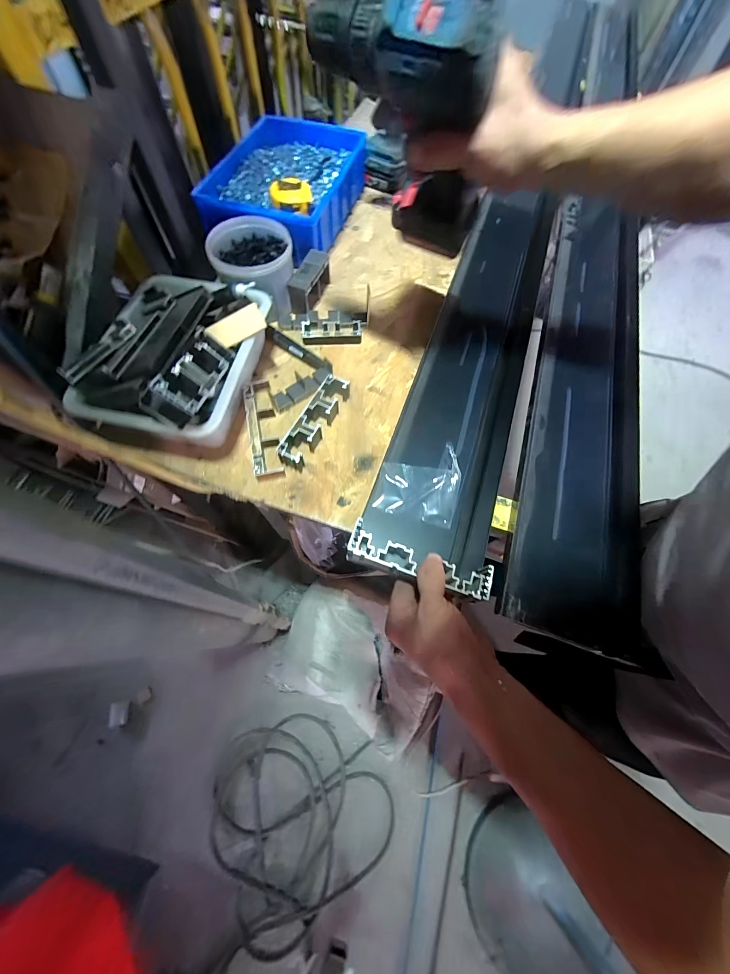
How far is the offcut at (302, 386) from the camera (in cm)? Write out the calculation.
Opposite edges: (274, 409), (331, 366)
Actual span parallel to the image plane ≈ 10.1 cm
Apparent span = √((331 − 274)² + (409 − 366)²) = 71 px
Focal length ≈ 330 px
Depth = focal length × actual span ÷ apparent span = 330 × 10.1 ÷ 71 = 46.9 cm
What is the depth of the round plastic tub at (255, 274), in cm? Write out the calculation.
Opposite edges: (273, 219), (273, 318)
Actual span parallel to the image plane ≈ 14.8 cm
Apparent span = 318 − 219 = 99 px
Depth = focal length × actual span ÷ apparent span = 330 × 14.8 ÷ 99 = 49.3 cm
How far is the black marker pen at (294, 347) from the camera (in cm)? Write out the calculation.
Opposite edges: (267, 327), (329, 367)
Actual span parallel to the image plane ≈ 11.0 cm
Apparent span = √((329 − 267)² + (367 − 327)²) = 74 px
Depth = focal length × actual span ÷ apparent span = 330 × 11.0 ÷ 74 = 49.1 cm
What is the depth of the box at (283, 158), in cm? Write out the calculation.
Opposite edges: (193, 191), (363, 191)
Actual span parallel to the image plane ≈ 30.2 cm
Apparent span = 363 − 193 = 170 px
Depth = focal length × actual span ÷ apparent span = 330 × 30.2 ÷ 170 = 58.6 cm
